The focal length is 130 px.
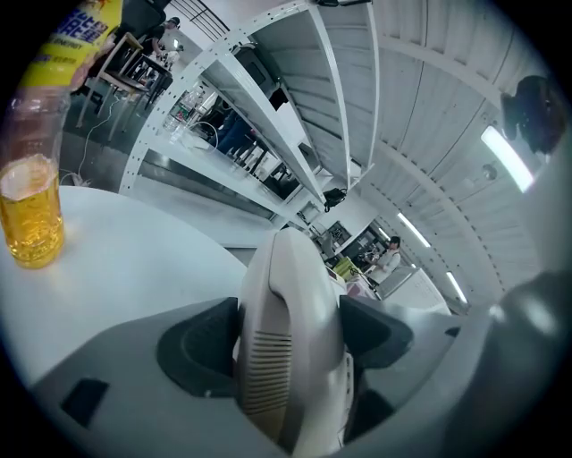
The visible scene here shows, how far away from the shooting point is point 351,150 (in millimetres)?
1734

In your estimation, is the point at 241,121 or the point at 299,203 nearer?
the point at 241,121

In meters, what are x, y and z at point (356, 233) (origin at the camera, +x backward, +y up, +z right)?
(-4.969, -0.178, 2.690)

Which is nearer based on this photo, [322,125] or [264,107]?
[264,107]

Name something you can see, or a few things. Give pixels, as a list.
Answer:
- handset [286, 349]

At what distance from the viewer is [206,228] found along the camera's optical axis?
3.151 feet

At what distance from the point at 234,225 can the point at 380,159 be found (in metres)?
3.573

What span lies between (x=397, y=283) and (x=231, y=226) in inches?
55.09

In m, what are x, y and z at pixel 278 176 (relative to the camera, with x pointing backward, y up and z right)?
(-2.985, 1.221, -0.217)

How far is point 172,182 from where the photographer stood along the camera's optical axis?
92.7cm

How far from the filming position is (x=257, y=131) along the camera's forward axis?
3.476ft

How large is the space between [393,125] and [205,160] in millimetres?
2932

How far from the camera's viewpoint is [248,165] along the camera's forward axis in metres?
4.085

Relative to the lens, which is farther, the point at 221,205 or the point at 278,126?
the point at 221,205

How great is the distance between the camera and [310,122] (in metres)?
1.152

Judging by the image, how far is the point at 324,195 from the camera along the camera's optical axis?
179.3cm

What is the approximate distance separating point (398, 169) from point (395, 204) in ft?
5.204

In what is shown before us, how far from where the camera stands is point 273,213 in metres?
2.332
